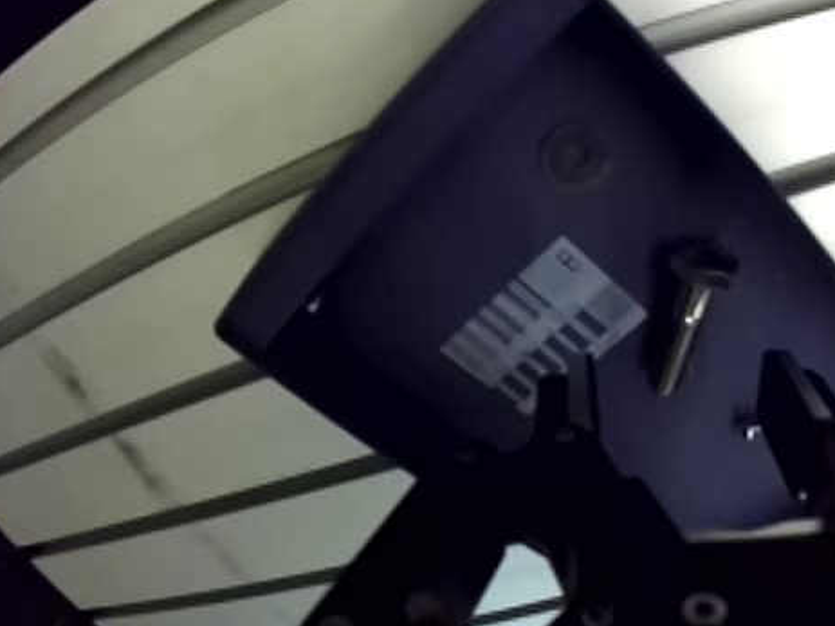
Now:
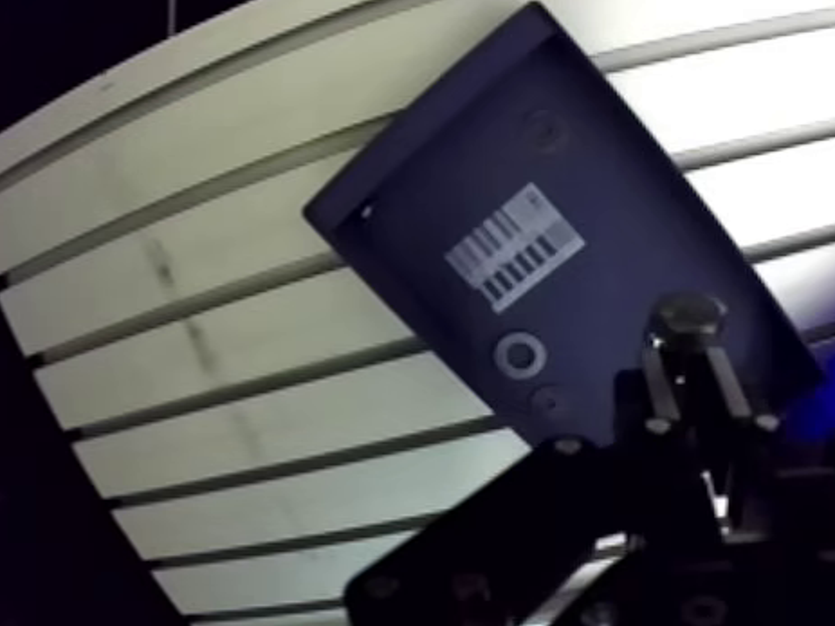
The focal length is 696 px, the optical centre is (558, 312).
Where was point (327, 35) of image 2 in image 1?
[220, 31]
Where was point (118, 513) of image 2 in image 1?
[98, 621]
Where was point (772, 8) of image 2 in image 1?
out of view
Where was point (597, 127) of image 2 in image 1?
[661, 143]
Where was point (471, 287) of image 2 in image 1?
[484, 385]
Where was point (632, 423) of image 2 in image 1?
on the gripper
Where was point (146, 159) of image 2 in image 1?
[14, 245]
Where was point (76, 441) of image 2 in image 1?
[35, 556]
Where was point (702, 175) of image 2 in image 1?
[814, 198]
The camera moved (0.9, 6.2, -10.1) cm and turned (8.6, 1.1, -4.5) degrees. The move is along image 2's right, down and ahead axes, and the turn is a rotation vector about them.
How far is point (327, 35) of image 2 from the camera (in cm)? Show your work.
Same point in image 1: (220, 31)
Lens distortion: too large to triangulate
Estimated depth: about 27.6 cm
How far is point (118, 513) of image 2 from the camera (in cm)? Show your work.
Same point in image 1: (98, 621)
Lens distortion: too large to triangulate
Estimated depth: about 35.1 cm
